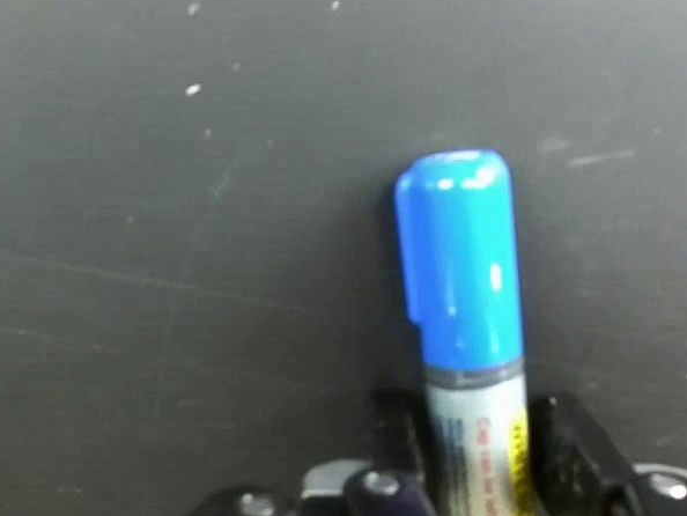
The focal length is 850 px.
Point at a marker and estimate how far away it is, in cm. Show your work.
Position in the image: (455, 200)
Edges: (427, 397), (526, 389)
Span in the image = sqrt((526 - 427)**2 + (397 - 389)**2) = 99 px
True span ~ 1.8 cm
Depth = focal length * true span / span in the image = 850 * 1.8 / 99 = 15.5 cm
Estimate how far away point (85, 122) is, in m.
0.151
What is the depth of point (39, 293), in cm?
16.2
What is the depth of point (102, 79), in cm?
14.9
